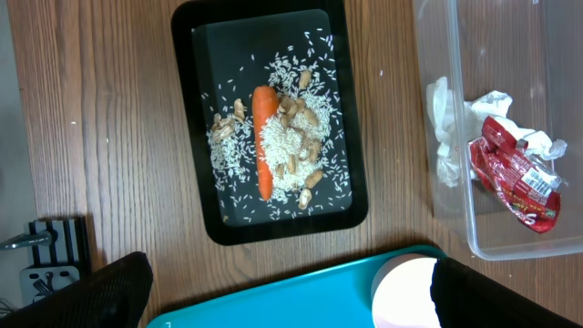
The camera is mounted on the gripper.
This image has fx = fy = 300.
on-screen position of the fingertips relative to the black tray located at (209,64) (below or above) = below
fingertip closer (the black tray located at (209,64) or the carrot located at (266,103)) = the carrot
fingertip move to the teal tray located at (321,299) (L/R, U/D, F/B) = right: 3.7 cm; down: 25.1 cm; forward: 19.5 cm
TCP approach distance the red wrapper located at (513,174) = 19.8 cm
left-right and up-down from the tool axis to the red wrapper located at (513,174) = right: 22.8 cm; down: 7.0 cm
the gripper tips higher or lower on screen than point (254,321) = higher
